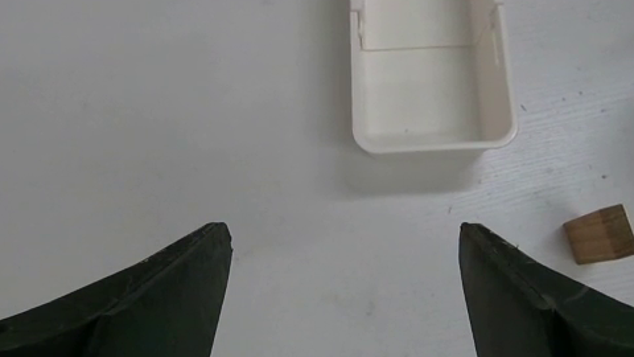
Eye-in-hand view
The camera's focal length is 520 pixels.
[INFO] the white tray located at (428,58) lateral side relative to the gripper: right
[INFO] lateral move to align with the small tan block located at (601,236): 15 centimetres right
[INFO] approach-axis distance from the fingertips to the small tan block located at (601,236): 8 centimetres
